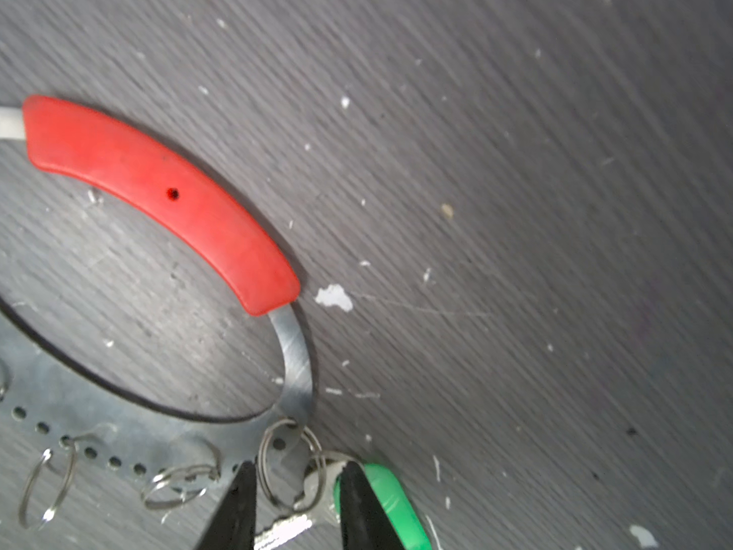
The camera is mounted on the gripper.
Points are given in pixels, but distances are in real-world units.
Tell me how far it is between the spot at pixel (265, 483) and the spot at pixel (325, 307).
Just about 2.3 in.
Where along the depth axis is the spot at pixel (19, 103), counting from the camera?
Estimated at 2.9 in.
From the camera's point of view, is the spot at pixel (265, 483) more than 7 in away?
no
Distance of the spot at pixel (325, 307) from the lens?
Roughly 3.9 in from the viewpoint.
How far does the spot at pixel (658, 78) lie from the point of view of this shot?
The depth is 4.2 in.
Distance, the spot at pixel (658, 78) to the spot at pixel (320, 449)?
About 5.3 in.
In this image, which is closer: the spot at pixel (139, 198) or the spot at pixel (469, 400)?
Looks like the spot at pixel (139, 198).
